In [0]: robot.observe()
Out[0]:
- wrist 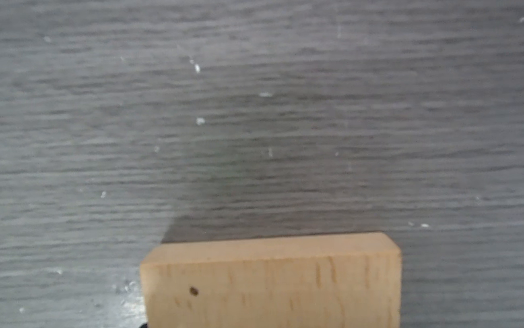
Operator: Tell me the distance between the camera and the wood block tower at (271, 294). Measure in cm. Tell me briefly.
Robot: Somewhere near 7.5 centimeters.
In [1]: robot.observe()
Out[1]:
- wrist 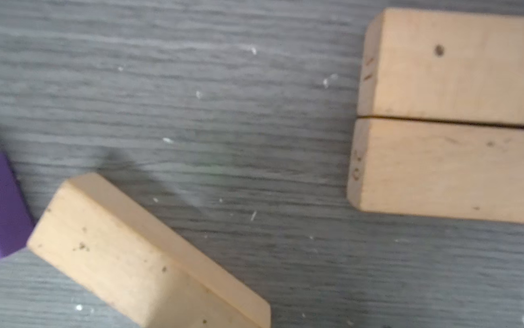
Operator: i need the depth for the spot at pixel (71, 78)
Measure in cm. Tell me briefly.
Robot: 8.9 centimeters or so.
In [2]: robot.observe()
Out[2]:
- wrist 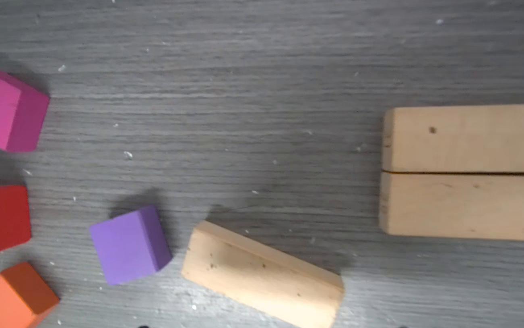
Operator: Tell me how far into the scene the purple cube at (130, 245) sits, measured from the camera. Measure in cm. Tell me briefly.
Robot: Somewhere near 13.1 centimeters.
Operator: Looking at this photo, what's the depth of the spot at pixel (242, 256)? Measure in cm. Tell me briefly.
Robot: Roughly 12.4 centimeters.
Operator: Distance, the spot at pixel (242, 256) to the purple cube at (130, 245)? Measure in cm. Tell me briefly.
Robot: Roughly 5.5 centimeters.
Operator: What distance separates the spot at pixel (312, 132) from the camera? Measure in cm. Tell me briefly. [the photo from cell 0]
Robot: 8.4 centimeters from the camera.
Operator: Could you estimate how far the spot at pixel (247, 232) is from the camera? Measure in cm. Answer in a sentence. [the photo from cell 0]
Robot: The depth is 8.9 centimeters.
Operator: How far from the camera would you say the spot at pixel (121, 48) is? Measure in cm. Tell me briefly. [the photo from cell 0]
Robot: Roughly 8.5 centimeters.
